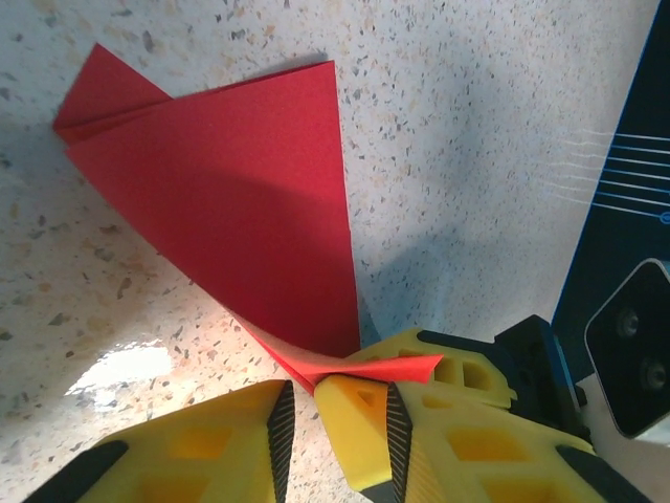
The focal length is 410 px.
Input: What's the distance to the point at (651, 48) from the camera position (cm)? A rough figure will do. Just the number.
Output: 59
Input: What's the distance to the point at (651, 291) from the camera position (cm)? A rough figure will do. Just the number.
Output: 12
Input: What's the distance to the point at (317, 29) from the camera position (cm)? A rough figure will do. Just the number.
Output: 11
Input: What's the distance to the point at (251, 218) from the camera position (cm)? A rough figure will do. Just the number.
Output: 11
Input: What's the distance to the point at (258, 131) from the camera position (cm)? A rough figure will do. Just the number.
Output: 10
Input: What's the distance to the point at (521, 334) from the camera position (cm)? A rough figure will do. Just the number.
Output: 17
